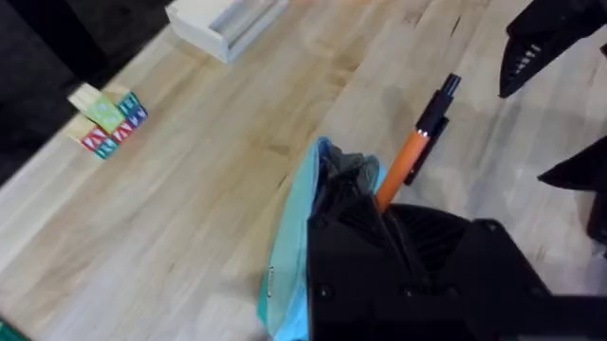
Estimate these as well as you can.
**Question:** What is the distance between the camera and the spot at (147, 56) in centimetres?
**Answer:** about 55.3 centimetres

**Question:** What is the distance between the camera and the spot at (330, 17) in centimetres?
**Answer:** about 59.2 centimetres

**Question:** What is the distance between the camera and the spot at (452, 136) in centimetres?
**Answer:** about 50.5 centimetres

